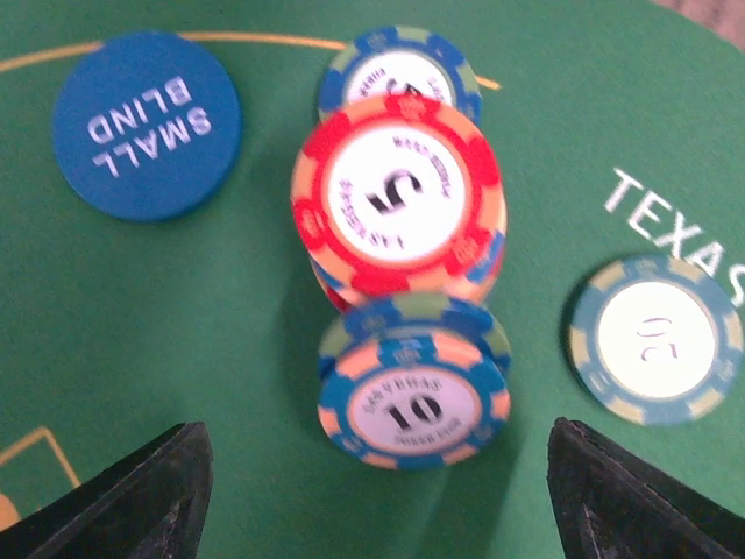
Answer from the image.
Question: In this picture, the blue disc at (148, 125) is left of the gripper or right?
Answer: left

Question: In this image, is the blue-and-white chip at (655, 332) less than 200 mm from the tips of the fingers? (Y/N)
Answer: Y

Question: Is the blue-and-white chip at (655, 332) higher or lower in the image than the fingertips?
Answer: higher

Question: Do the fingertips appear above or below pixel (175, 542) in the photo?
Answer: above

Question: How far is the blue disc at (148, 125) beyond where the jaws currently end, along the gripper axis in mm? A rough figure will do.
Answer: ~48 mm

